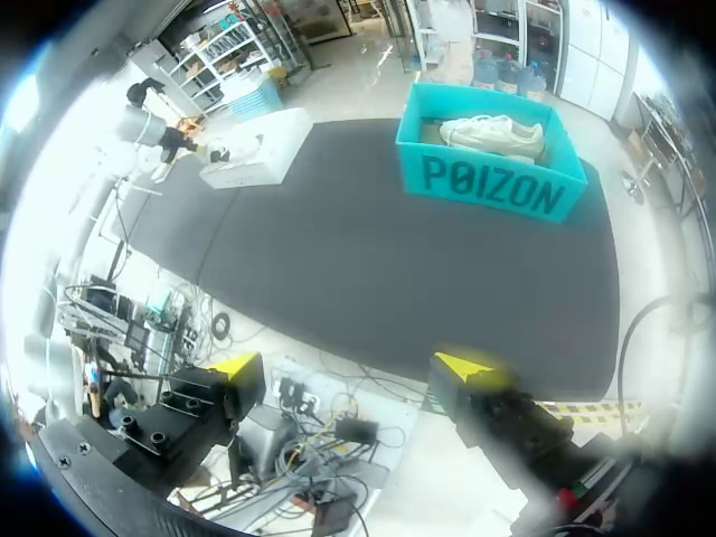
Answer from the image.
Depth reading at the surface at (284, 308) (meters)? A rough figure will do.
Around 0.53 m.
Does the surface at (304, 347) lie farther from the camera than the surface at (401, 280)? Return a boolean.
True
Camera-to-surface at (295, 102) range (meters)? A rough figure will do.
Around 2.33 m.
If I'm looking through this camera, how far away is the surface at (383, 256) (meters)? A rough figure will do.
Around 0.50 m.
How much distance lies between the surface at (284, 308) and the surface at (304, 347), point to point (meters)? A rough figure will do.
Around 0.72 m.
